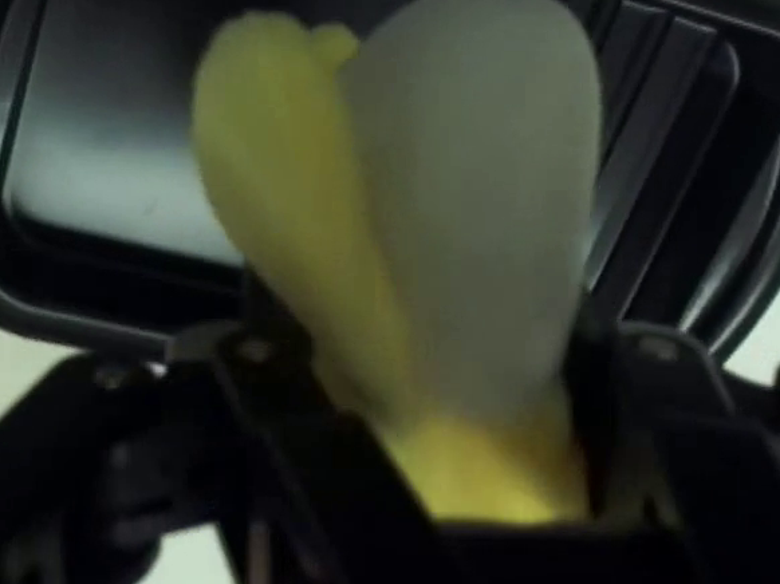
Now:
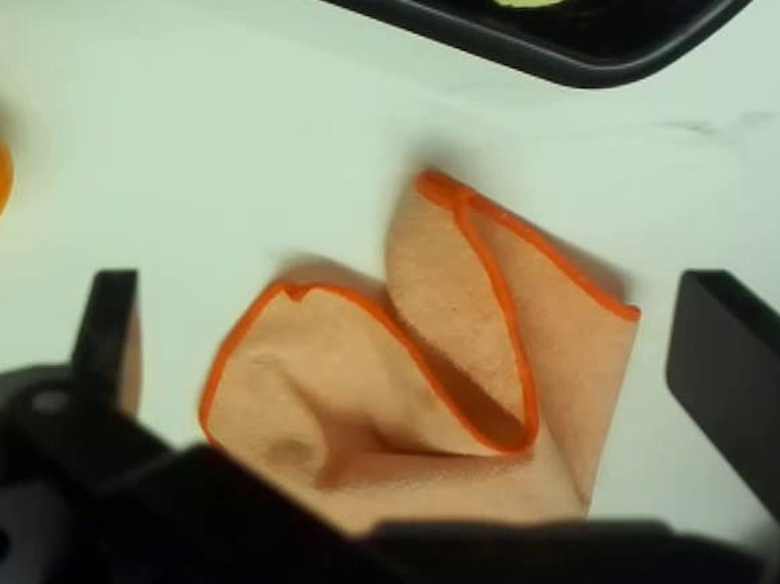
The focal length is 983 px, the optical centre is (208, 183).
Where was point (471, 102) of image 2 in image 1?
hidden
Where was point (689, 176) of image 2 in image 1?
hidden
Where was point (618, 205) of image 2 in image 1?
hidden
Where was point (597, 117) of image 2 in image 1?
hidden
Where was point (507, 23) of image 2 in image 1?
hidden
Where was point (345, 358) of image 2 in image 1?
out of view
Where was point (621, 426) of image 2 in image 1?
out of view
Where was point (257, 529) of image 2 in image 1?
on the gripper
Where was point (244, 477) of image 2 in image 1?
on the gripper
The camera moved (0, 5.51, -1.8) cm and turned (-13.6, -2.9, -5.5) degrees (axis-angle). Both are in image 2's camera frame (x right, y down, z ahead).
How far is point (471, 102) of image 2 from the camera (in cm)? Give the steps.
Same point in image 1: hidden, so can't triangulate
Depth by eye ~ 37.4 cm
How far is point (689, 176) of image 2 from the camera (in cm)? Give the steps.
Same point in image 1: hidden, so can't triangulate
Depth by eye ~ 39.4 cm
